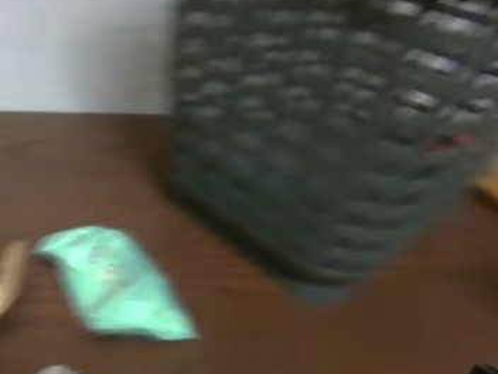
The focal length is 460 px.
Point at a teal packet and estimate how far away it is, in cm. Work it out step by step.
Position in the image: (116, 288)
Endpoints: (79, 315), (153, 265)
Size in the image = sqrt((153 - 79)**2 + (315 - 265)**2) = 89 px
Physical size ~ 6.3 cm
Depth = focal length * physical size / size in the image = 460 * 6.3 / 89 = 32.6 cm
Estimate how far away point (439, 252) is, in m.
0.49
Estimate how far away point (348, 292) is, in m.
0.40
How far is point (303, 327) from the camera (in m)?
0.36
